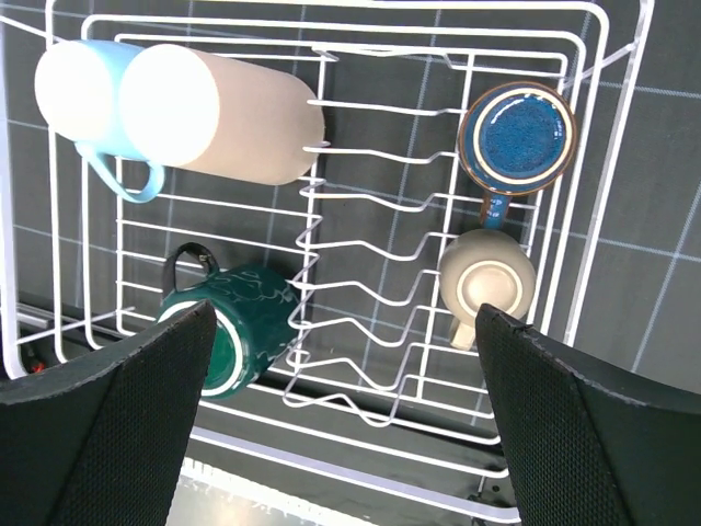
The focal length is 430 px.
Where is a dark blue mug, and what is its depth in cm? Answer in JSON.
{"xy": [517, 136], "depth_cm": 22.7}
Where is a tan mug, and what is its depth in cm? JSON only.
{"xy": [485, 267], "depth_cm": 26.8}
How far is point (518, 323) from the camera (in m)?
0.125
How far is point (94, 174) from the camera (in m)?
0.424
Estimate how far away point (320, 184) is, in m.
0.346
